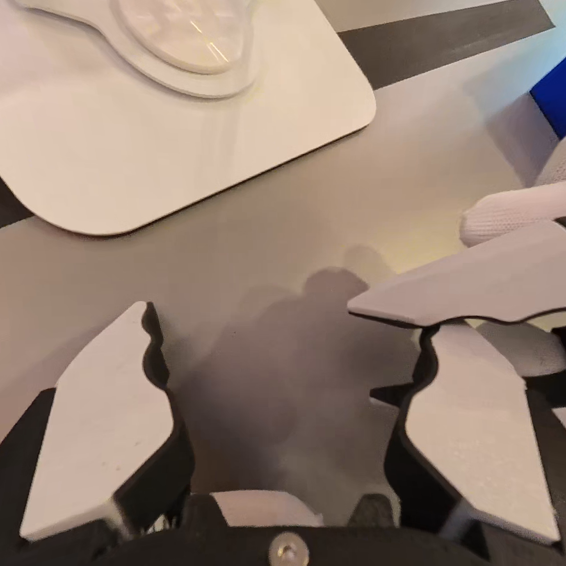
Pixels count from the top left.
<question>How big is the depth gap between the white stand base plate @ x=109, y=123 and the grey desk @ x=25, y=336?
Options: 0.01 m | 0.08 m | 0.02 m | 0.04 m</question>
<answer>0.04 m</answer>
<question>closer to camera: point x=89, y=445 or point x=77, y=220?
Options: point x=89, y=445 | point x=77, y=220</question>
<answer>point x=89, y=445</answer>
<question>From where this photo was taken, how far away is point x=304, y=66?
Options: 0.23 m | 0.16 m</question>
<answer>0.23 m</answer>
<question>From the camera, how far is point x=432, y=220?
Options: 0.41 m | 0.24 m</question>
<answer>0.24 m</answer>
